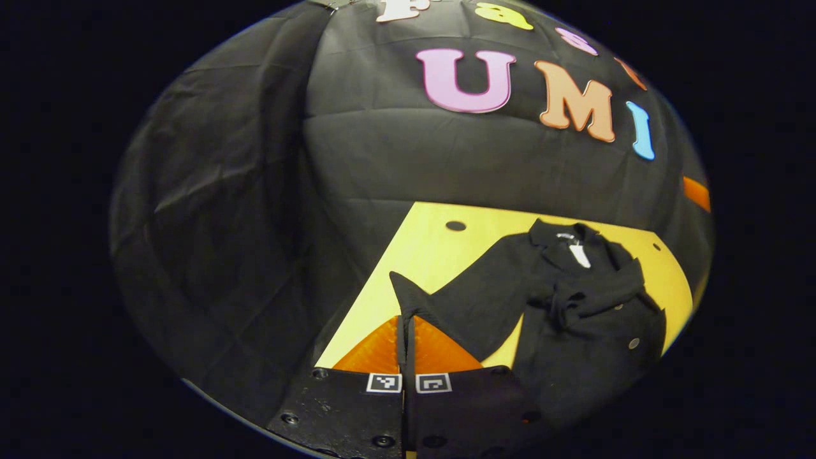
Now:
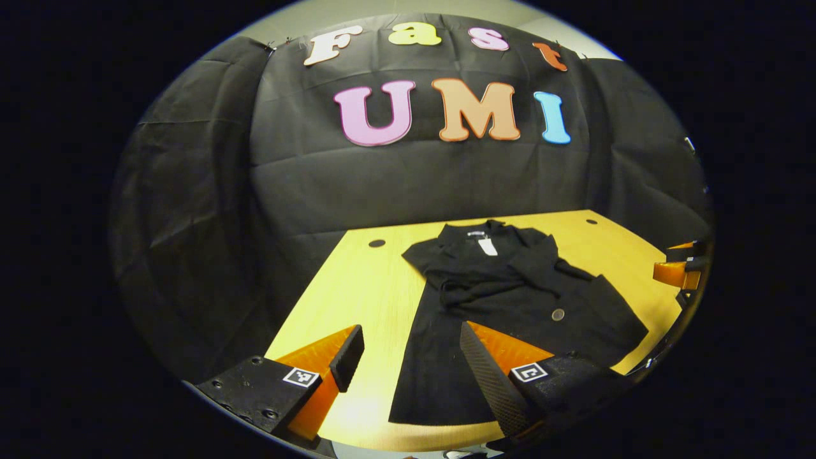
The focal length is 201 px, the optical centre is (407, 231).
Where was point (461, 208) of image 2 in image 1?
[545, 202]
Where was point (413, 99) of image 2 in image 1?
[513, 73]
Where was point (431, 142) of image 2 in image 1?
[527, 122]
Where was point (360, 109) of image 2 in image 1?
[449, 70]
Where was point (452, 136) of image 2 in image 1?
[553, 121]
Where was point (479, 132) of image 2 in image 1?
[579, 125]
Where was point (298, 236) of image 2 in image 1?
[352, 201]
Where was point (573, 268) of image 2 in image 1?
[648, 297]
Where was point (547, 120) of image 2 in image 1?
[637, 132]
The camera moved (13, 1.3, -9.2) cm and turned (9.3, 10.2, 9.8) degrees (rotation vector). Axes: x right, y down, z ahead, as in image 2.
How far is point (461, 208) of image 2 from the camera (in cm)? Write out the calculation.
Same point in image 1: (545, 202)
Lens distortion: too large to triangulate
Depth by eye ≈ 74.5 cm
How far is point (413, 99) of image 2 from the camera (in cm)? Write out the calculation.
Same point in image 1: (513, 73)
Lens distortion: too large to triangulate
Depth by eye ≈ 56.7 cm
